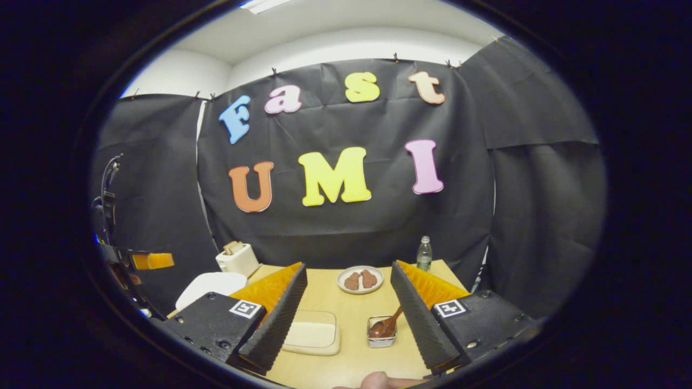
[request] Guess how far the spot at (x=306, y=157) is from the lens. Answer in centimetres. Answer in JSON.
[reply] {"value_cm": 91}
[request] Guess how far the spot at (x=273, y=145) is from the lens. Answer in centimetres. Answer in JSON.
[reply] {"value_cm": 89}
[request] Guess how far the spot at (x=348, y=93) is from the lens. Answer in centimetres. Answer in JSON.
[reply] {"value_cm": 88}
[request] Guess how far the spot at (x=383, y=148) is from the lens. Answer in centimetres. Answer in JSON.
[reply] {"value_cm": 88}
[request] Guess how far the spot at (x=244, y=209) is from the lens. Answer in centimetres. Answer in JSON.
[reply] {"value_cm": 88}
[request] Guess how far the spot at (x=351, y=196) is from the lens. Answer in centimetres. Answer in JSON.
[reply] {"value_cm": 89}
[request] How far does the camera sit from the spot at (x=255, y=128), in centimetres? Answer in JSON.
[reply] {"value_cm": 86}
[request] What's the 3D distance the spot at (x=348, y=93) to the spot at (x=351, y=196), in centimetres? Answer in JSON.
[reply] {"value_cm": 71}
